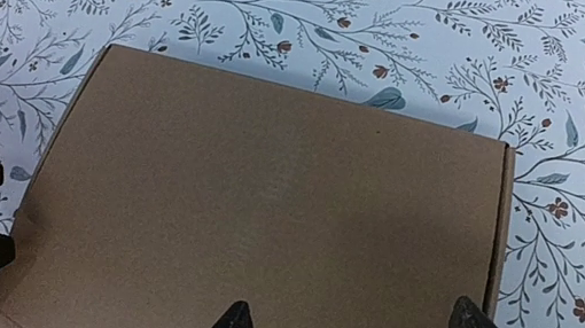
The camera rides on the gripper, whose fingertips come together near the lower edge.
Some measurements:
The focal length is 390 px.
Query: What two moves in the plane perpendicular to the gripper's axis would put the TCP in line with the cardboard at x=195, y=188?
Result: 3.0 inches left, 0.9 inches down
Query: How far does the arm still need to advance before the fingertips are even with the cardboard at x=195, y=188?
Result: roughly 3.5 inches
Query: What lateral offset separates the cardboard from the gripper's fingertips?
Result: 3.0 inches left
